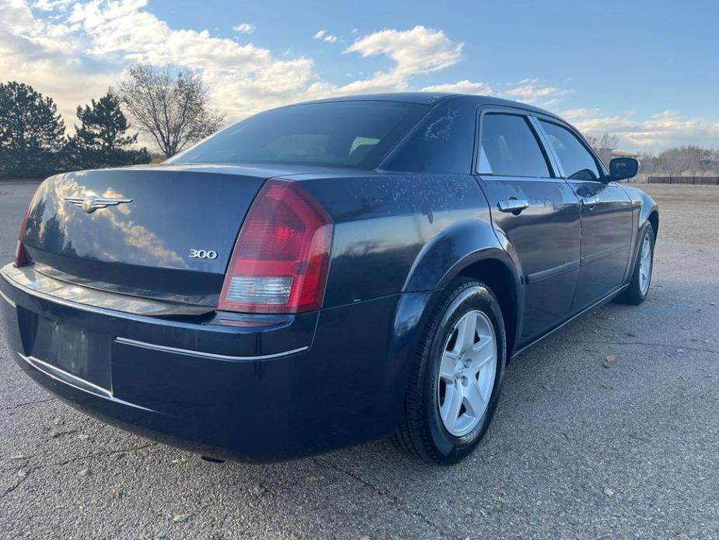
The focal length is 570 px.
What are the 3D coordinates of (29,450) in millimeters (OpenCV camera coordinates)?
(-1391, 759, 2385)

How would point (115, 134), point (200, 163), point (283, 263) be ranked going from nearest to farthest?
point (283, 263) < point (200, 163) < point (115, 134)

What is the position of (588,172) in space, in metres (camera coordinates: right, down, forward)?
(1.58, -0.68, 3.91)

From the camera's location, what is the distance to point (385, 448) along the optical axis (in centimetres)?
246

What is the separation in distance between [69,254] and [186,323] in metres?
0.69

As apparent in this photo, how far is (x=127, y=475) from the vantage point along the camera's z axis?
7.27 ft

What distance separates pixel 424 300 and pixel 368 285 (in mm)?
288

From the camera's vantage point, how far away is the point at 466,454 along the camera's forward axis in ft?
7.75

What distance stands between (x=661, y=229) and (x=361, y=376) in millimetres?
11457

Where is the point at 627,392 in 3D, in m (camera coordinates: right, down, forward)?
(1.48, 0.68, 3.12)

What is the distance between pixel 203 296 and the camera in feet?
5.66

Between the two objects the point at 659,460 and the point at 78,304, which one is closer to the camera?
the point at 78,304

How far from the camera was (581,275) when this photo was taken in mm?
3457

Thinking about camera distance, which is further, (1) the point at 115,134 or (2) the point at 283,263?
(1) the point at 115,134

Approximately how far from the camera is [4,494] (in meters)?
2.06

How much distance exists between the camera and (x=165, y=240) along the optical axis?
180cm

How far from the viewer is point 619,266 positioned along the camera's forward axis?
13.9 ft

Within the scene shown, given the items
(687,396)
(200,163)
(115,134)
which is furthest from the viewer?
(115,134)

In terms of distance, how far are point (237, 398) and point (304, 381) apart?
0.66 ft

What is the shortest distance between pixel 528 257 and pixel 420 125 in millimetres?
858

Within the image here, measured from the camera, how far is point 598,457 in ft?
7.86

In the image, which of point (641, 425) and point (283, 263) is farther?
point (641, 425)

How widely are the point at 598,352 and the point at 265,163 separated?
8.81ft
